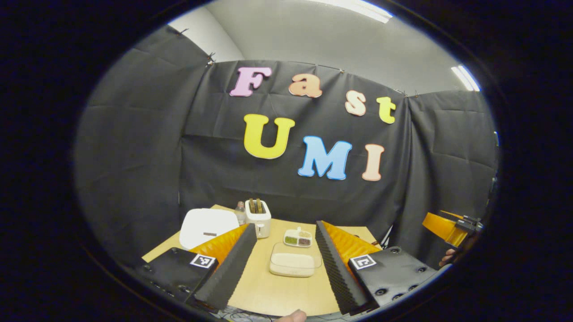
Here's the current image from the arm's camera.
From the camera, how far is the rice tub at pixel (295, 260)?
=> ~51.7 cm
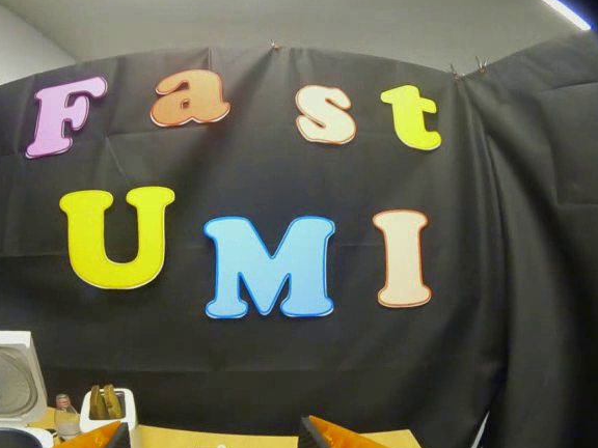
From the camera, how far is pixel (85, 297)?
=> ~72.8 cm
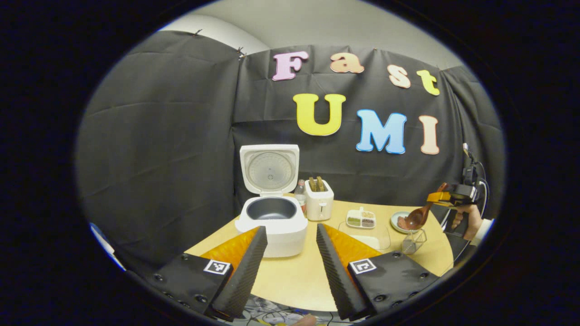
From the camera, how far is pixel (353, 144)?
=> ~47.9 cm
